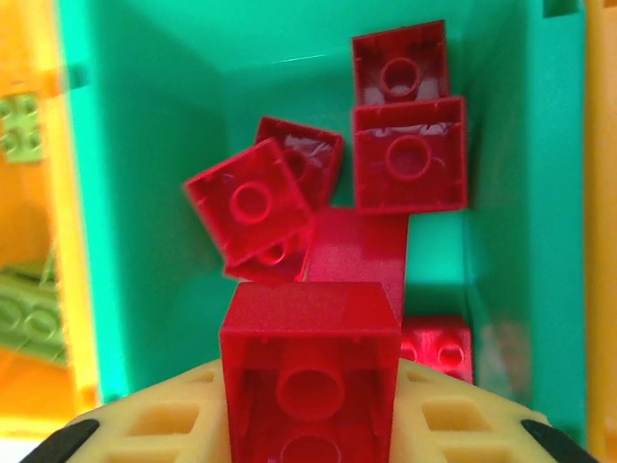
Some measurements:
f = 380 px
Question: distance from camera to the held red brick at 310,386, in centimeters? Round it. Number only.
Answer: 7

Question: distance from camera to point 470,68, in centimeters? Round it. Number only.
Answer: 12

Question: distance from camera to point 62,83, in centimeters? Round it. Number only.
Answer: 10

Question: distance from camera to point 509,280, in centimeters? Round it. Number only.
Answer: 9

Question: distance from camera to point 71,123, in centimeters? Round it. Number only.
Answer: 10

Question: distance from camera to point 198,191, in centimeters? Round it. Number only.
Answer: 12

